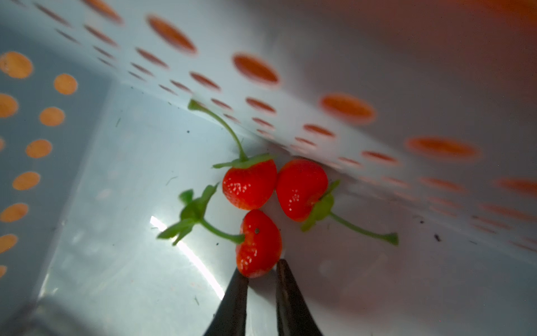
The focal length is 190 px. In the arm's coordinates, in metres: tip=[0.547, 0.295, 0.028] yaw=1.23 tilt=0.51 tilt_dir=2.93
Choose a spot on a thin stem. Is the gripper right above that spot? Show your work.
Thin stem: pixel (237, 238)
Going straight down, the gripper lands at: (265, 270)
Gap right in the picture ≈ -0.011 m
Gap up in the picture ≈ 0.019 m
Picture right, in the arm's axes = (cos(yaw), sin(yaw)) = (cos(1.23), sin(1.23)) = (0.334, 0.942)
Picture up, in the arm's axes = (-sin(yaw), cos(yaw)) = (-0.942, 0.334)
Move = gap right × picture right + gap up × picture up = -0.011 × (0.334, 0.942) + 0.019 × (-0.942, 0.334) = (-0.022, -0.004) m
New position = tip + move = (0.547, 0.295) + (-0.022, -0.004) = (0.525, 0.291) m
Length of the move = √((-0.022)² + (-0.004)²) = 0.022 m
Lined up (within 0.02 m)? 0.022 ≥ 0.02, so no
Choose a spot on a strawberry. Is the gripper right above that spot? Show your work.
Strawberry: pixel (304, 190)
Going straight down, the gripper lands at: (265, 270)
Gap right in the picture ≈ 0.019 m
Gap up in the picture ≈ 0.041 m
Picture right, in the arm's axes = (cos(yaw), sin(yaw)) = (cos(1.23), sin(1.23)) = (0.334, 0.942)
Picture up, in the arm's axes = (-sin(yaw), cos(yaw)) = (-0.942, 0.334)
Move = gap right × picture right + gap up × picture up = 0.019 × (0.334, 0.942) + 0.041 × (-0.942, 0.334) = (-0.032, 0.032) m
New position = tip + move = (0.547, 0.295) + (-0.032, 0.032) = (0.515, 0.327) m
Length of the move = √((-0.032)² + 0.032²) = 0.045 m
Lined up (within 0.02 m)? 0.045 ≥ 0.02, so no
